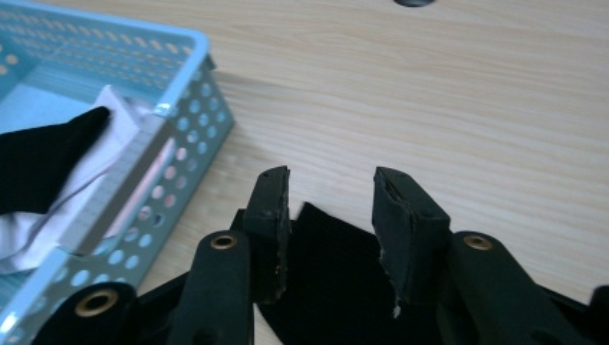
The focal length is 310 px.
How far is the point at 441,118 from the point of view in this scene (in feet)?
0.786

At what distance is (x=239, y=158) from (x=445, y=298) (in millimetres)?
203

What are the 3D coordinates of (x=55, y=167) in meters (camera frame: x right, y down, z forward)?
(-0.184, -0.003, 0.229)

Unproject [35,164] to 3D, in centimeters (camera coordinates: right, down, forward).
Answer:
(-20.6, -0.6, 23.8)

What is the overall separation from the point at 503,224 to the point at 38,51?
0.441 meters

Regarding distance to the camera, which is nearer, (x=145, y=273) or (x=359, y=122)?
(x=145, y=273)

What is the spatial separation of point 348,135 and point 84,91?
0.273 meters

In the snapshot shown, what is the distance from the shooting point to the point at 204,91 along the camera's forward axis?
0.215 meters

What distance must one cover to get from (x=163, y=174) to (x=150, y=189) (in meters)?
0.012

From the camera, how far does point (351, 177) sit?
0.751 feet

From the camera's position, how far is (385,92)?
259 millimetres

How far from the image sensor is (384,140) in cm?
23.9

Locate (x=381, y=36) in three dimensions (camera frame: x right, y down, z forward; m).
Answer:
(0.072, -0.126, 0.289)

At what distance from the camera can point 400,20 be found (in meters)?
0.295

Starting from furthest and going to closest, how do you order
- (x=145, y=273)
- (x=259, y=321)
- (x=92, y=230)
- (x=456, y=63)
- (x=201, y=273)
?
(x=456, y=63) > (x=145, y=273) > (x=259, y=321) > (x=92, y=230) > (x=201, y=273)

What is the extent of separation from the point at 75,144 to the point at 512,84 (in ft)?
1.121

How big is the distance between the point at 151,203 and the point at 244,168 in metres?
0.073

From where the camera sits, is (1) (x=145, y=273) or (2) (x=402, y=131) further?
(2) (x=402, y=131)

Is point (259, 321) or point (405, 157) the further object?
point (405, 157)

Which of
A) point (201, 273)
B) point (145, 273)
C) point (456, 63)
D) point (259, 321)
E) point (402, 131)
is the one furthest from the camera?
point (456, 63)

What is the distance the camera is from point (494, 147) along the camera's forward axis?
0.222 metres

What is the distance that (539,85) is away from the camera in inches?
9.41

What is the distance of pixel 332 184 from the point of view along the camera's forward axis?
0.229 m
